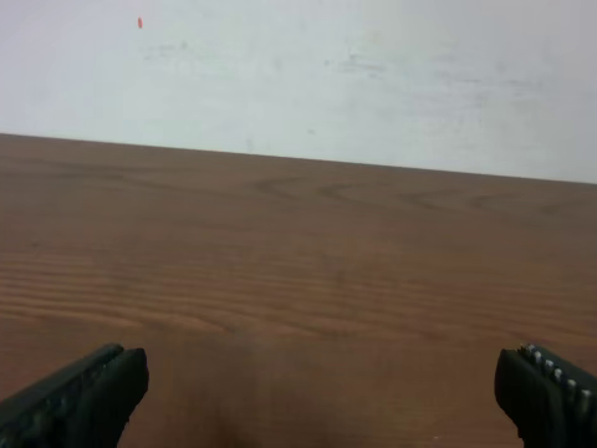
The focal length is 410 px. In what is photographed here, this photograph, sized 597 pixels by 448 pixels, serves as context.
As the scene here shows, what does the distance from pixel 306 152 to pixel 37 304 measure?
39.5 cm

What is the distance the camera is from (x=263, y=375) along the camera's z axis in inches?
11.18

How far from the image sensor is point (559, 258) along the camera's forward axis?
17.01 inches

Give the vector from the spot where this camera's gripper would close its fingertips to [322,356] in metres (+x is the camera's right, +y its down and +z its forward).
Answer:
(0.013, 0.065, 0.205)

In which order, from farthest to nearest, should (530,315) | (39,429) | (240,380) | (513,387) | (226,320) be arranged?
(530,315) > (226,320) > (240,380) > (513,387) > (39,429)

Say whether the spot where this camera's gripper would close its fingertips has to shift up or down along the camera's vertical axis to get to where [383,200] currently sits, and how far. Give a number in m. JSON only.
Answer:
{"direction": "up", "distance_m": 0.064}

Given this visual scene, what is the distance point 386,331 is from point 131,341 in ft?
0.639

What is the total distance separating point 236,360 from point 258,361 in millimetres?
15

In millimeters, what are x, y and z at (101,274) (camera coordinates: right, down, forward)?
(-171, 44, 363)

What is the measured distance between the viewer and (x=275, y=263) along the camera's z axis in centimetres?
39.3

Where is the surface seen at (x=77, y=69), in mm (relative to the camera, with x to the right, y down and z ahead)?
(-295, -208, 558)

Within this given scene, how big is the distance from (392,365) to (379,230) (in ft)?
0.612

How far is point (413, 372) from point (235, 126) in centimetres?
42.8

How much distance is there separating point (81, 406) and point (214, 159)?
53.1cm

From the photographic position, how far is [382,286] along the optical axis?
0.372 meters

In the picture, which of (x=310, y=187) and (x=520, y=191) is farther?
(x=520, y=191)

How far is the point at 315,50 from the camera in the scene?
536 millimetres

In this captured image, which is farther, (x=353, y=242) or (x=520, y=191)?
(x=520, y=191)

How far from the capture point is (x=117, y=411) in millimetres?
85

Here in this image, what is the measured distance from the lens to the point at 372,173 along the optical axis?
587 mm

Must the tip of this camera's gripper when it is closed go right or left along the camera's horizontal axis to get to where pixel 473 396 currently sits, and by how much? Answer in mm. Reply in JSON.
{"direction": "right", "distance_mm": 119}

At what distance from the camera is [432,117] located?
579 mm

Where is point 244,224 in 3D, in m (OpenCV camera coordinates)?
(-0.058, 0.001, 0.448)

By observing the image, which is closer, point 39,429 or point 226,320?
point 39,429

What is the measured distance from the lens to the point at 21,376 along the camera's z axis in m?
0.273

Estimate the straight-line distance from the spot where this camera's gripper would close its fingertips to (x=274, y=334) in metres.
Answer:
0.229

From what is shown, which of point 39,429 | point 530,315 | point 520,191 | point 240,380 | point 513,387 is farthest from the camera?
point 520,191
